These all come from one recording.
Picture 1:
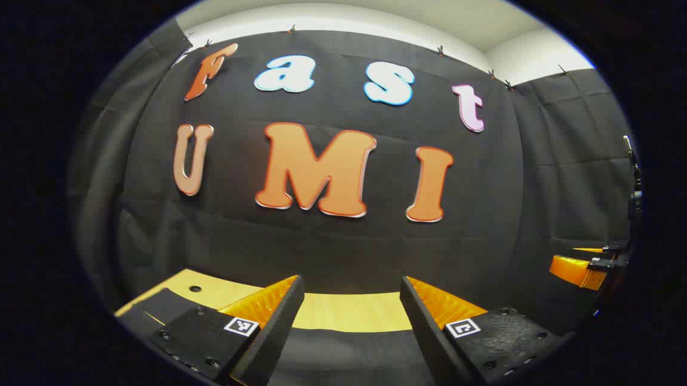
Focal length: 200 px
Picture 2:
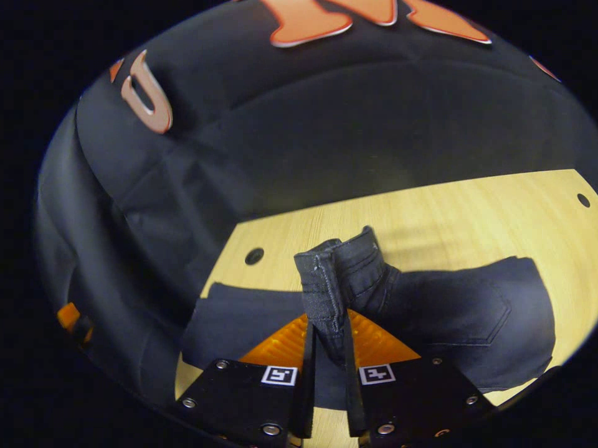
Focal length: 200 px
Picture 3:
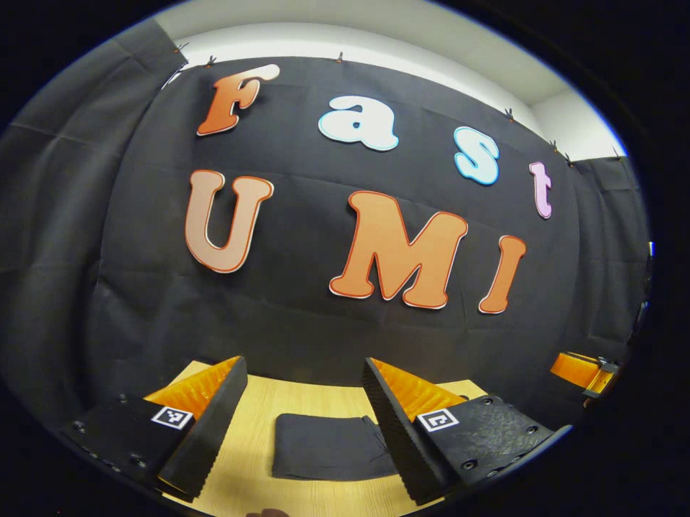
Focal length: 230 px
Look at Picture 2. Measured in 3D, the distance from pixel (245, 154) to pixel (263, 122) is 8.7 centimetres.
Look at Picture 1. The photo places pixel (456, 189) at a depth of 68.0 centimetres.
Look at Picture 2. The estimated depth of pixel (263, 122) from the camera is 31.3 centimetres.
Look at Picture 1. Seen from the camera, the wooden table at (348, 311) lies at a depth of 61.3 centimetres.
